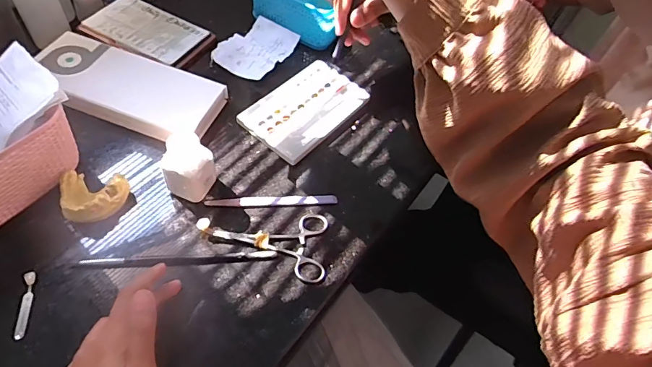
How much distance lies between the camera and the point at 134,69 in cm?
50.7

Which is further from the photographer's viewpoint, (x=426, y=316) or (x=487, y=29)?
(x=426, y=316)

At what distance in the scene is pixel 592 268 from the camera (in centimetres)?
25.1

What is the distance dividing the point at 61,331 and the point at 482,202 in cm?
37.1

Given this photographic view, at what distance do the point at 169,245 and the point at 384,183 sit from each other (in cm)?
24.6

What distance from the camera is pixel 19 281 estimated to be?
14.57 inches

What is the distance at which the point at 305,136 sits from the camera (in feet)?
1.63

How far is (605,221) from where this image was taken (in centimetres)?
25.1

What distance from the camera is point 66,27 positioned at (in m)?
0.56

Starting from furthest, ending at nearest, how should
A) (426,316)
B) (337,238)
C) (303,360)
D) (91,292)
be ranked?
(426,316), (303,360), (337,238), (91,292)

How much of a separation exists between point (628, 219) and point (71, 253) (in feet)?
1.45

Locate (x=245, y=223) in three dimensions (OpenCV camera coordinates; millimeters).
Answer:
(-85, 42, 437)

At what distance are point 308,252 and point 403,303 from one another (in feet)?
2.38

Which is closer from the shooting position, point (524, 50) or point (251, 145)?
point (524, 50)

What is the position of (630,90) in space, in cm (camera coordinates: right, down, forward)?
(38.6, -11.8, 52.4)

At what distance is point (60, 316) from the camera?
358 millimetres

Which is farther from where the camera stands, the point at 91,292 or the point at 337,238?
the point at 337,238

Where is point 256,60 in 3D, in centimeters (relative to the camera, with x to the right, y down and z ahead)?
(-9.5, -17.0, 57.1)

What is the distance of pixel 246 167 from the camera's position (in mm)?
475

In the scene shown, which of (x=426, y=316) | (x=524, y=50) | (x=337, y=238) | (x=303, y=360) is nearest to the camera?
(x=524, y=50)

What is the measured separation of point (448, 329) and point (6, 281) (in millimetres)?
932

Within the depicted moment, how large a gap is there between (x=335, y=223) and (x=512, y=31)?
0.26m

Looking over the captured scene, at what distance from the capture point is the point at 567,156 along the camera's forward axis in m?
0.28
